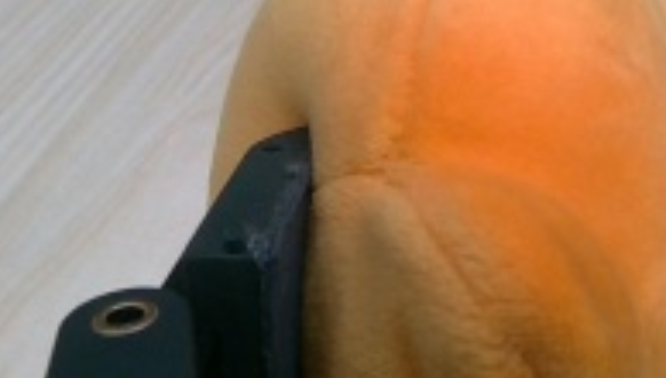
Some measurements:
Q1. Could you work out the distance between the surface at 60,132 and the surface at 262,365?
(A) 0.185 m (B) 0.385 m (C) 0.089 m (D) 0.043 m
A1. A

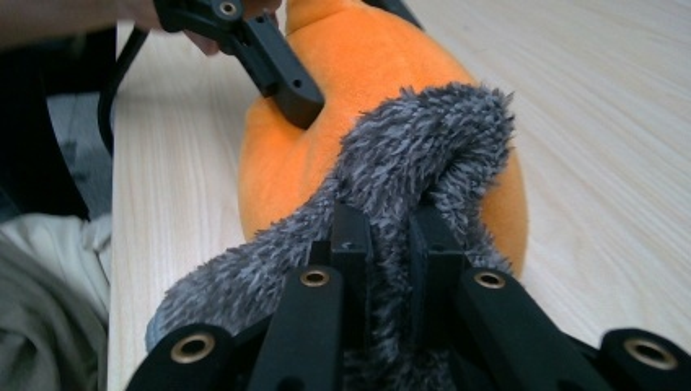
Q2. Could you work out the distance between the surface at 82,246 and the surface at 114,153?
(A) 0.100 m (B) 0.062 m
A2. A

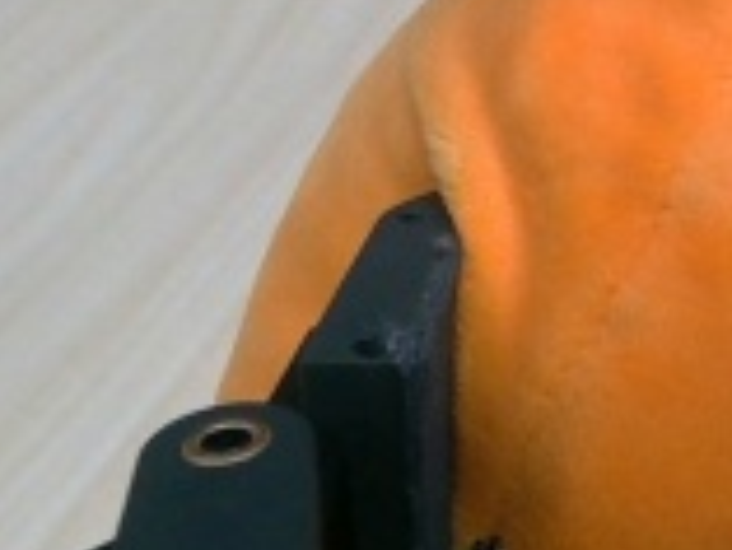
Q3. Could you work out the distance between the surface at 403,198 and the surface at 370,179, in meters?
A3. 0.010 m

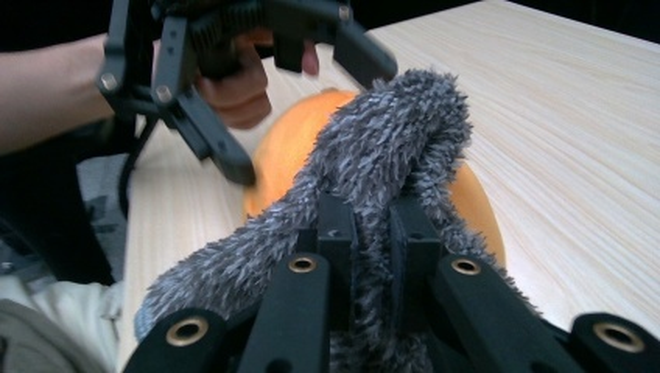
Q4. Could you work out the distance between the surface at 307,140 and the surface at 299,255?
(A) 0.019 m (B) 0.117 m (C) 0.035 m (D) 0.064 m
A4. D

